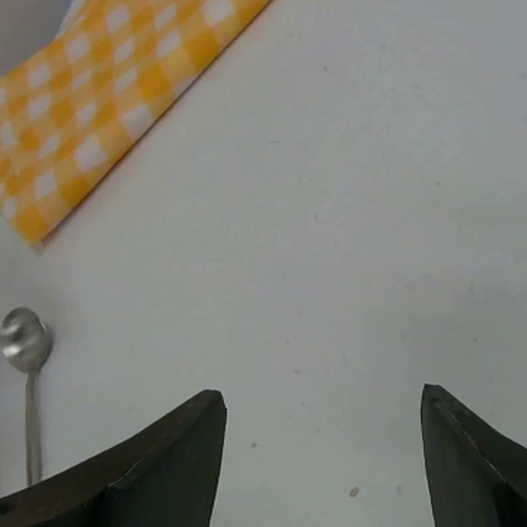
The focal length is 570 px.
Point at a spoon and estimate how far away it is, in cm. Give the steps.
Location: (25, 333)
Opposite edges: (26, 308), (26, 470)
Apparent span = 470 − 308 = 162 px
Physical span ≈ 12.5 cm
Depth = focal length × physical span / apparent span = 570 × 12.5 / 162 = 44.0 cm
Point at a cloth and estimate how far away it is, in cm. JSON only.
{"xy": [75, 106], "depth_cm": 51.0}
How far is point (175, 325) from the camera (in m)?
0.387
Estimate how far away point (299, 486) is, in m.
0.300
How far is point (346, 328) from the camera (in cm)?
31.9
